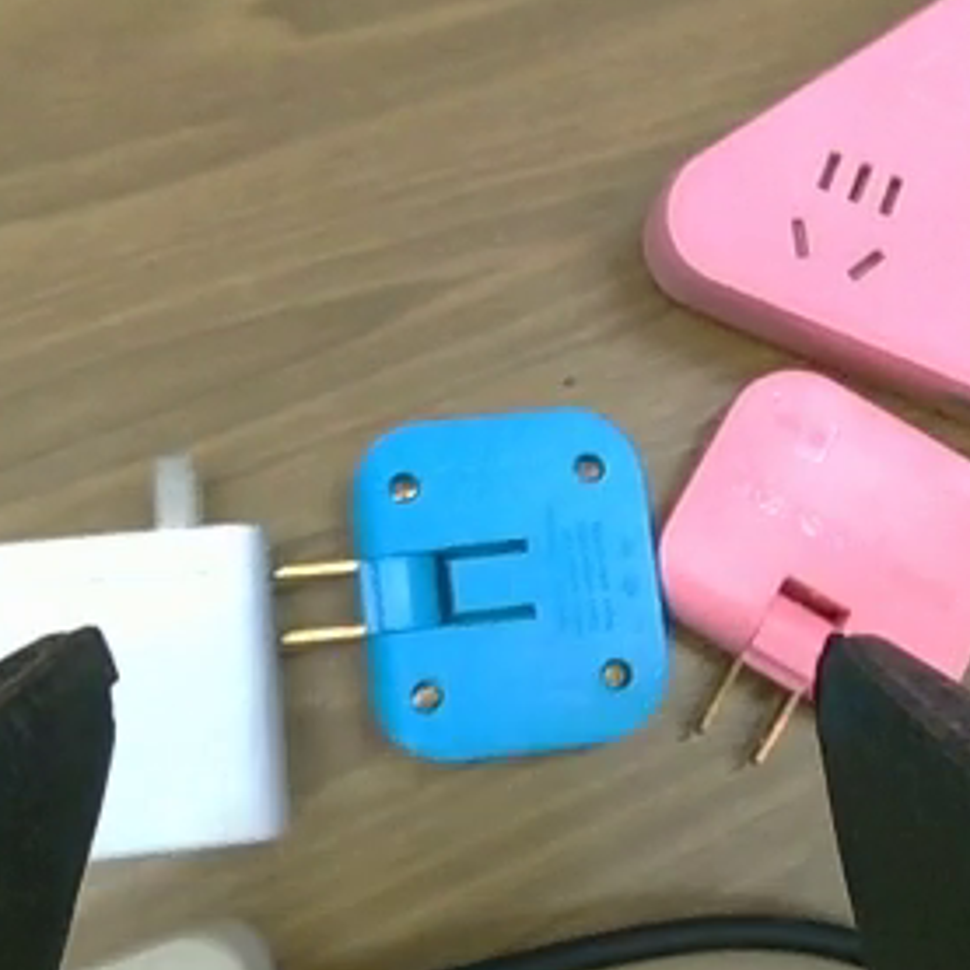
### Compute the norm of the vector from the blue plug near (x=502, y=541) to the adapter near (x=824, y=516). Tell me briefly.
roughly 6.3cm

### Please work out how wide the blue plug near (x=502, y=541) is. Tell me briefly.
Around 5.6cm across.

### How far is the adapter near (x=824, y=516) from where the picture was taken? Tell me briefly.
Estimated at 26.6cm.

